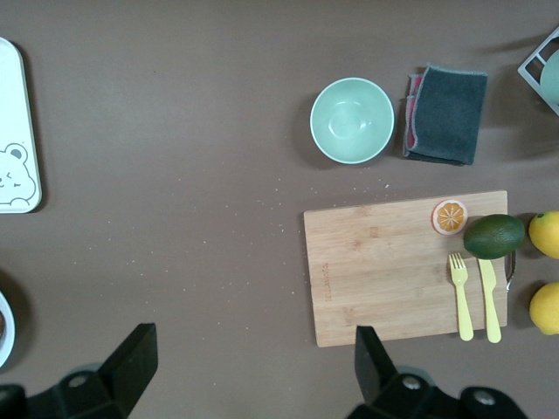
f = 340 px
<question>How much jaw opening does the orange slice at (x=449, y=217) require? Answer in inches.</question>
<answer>Something like 2.3 in.</answer>
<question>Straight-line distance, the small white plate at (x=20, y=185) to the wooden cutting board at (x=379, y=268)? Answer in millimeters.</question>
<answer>It comes to 603 mm.</answer>
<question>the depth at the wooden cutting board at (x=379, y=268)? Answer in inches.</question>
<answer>About 21.9 in.</answer>
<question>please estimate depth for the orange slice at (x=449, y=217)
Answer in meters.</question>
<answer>The depth is 0.541 m.</answer>
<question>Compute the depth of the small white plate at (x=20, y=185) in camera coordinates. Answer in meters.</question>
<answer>Its depth is about 0.545 m.</answer>
